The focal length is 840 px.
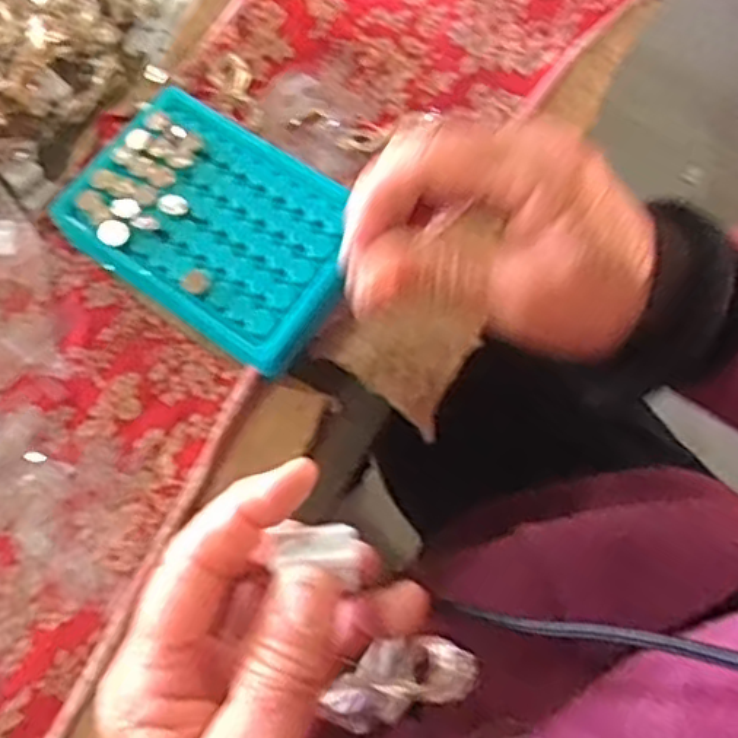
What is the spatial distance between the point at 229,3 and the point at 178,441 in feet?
0.816

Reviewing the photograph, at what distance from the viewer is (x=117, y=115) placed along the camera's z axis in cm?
42.6

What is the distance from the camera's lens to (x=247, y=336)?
1.247 ft

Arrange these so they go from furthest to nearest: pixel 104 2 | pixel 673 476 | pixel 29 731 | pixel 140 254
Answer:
pixel 673 476, pixel 104 2, pixel 140 254, pixel 29 731

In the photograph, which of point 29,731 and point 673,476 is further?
point 673,476

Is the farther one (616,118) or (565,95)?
(616,118)

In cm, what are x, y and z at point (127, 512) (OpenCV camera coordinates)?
(-10.7, 6.2, 37.2)

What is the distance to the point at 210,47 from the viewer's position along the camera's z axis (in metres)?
0.447

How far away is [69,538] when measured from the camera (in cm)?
36.6

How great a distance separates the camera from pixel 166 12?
46.6cm

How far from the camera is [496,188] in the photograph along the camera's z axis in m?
0.292

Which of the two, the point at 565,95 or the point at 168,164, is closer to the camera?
the point at 168,164

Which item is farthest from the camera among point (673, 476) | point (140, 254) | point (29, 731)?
point (673, 476)

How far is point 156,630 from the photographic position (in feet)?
0.853

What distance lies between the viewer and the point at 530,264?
297 millimetres

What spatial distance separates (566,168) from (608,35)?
0.788 feet

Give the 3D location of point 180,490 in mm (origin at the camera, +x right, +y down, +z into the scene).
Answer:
(-84, 52, 375)

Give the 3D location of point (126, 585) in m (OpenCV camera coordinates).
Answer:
(-0.104, 0.090, 0.361)

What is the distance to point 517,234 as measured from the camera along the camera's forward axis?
301 mm

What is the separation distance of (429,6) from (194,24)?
5.57 inches

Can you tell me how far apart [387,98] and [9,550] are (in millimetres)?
300

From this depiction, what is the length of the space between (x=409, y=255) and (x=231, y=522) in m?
0.109

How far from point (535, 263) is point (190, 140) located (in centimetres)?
19.5
